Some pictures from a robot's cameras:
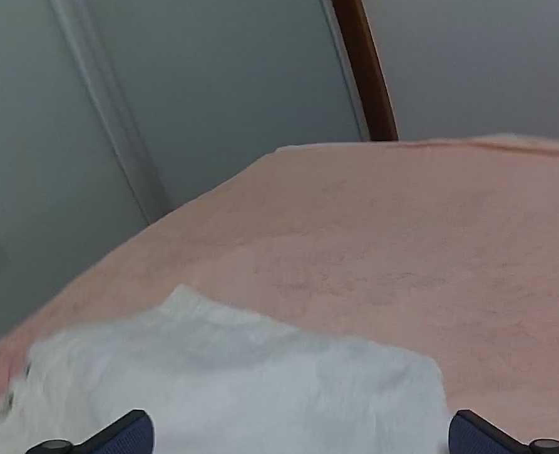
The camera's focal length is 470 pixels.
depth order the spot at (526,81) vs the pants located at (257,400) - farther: The spot at (526,81).
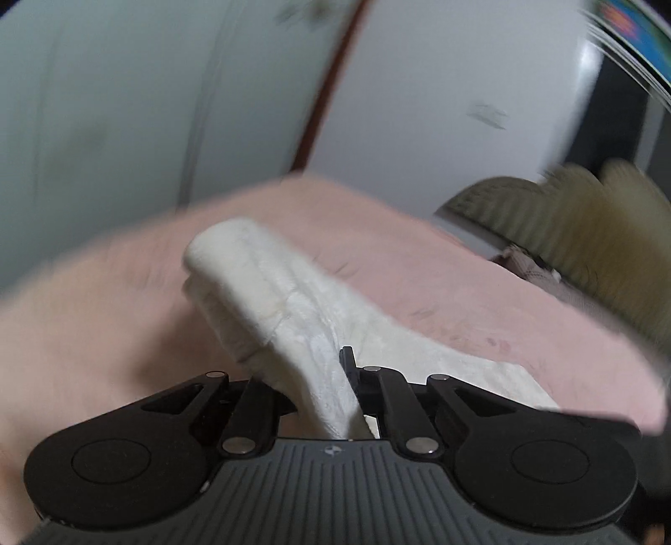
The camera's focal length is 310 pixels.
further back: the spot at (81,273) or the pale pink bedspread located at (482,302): The pale pink bedspread located at (482,302).
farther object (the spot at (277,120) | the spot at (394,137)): The spot at (394,137).
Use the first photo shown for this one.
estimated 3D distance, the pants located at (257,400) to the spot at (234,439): 2.7 cm.
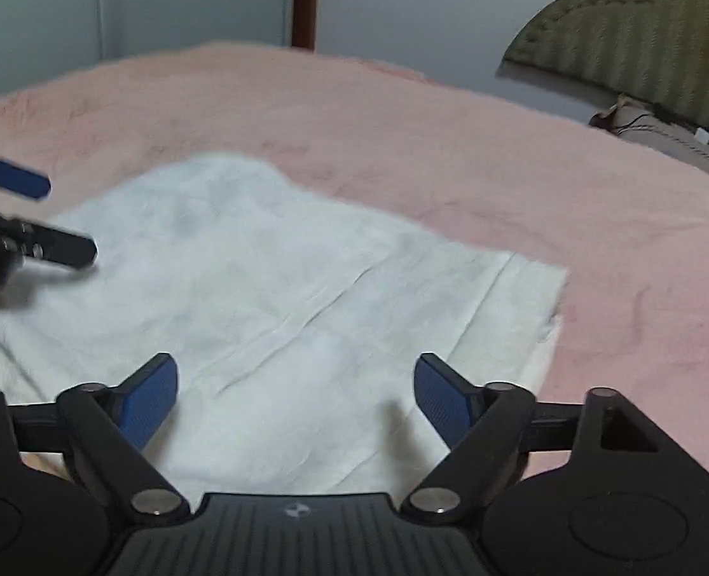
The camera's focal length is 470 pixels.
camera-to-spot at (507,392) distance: 10.0 cm.
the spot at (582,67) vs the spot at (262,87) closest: The spot at (262,87).
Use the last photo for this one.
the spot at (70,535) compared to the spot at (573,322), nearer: The spot at (70,535).
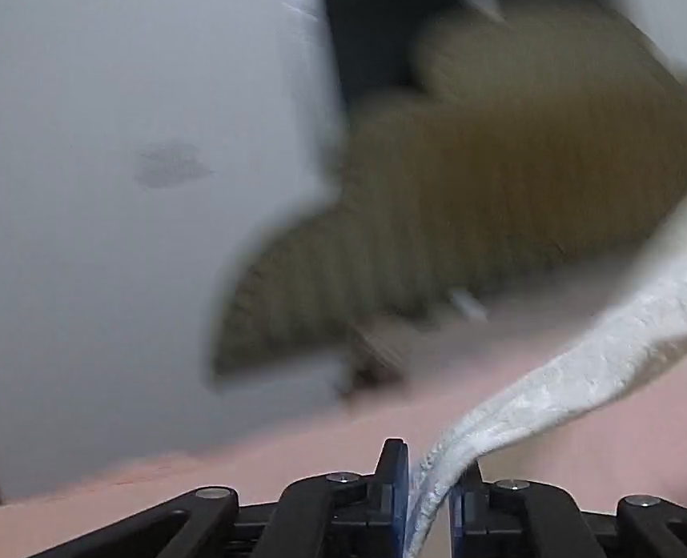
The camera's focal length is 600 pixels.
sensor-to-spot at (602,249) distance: 164.5 cm.
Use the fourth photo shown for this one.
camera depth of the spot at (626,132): 166.0 cm.
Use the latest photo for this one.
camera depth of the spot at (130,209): 147.1 cm.
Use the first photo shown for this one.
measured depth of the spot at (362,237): 40.3 cm.
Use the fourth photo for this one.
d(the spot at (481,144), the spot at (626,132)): 50.6 cm.
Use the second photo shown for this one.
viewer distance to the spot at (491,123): 121.8 cm.
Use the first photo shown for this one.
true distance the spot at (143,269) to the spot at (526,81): 110.7 cm.
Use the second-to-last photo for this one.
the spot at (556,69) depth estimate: 123.6 cm.
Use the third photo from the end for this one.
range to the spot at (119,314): 19.7 cm.
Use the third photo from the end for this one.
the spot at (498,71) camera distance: 110.7 cm.
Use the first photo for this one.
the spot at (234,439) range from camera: 19.8 cm.
